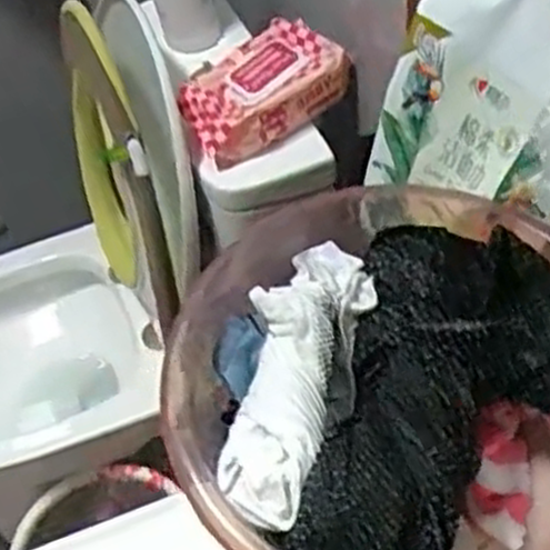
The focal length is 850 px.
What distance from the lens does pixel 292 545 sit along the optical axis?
508 millimetres

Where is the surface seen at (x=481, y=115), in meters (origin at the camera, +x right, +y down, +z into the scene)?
(0.162, -0.124, 0.665)

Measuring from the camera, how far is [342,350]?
599 mm

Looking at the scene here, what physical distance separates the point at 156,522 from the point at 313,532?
0.174 m

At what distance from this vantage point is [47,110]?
1421 millimetres

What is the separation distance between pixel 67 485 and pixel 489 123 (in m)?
0.901

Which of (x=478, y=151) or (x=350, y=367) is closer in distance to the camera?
(x=350, y=367)

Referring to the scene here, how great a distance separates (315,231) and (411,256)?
0.283 feet

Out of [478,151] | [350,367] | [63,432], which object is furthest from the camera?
[63,432]

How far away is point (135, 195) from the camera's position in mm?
977

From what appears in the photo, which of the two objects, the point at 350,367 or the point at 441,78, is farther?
the point at 441,78

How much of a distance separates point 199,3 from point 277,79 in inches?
8.95

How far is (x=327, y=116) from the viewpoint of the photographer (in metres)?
0.970

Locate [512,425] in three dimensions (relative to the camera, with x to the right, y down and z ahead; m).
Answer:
(0.184, 0.116, 0.639)

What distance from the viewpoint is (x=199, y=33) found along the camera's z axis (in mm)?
1120

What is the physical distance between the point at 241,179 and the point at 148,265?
0.690ft

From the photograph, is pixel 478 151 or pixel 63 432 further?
pixel 63 432

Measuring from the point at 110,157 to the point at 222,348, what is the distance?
0.399m

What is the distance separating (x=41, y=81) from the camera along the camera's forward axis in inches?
55.05

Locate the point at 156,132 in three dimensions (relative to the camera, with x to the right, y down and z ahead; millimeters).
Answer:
(-157, -189, 1181)

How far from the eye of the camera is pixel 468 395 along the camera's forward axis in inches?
21.92

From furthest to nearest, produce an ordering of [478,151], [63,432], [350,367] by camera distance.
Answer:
[63,432] > [478,151] > [350,367]

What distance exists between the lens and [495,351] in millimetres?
559
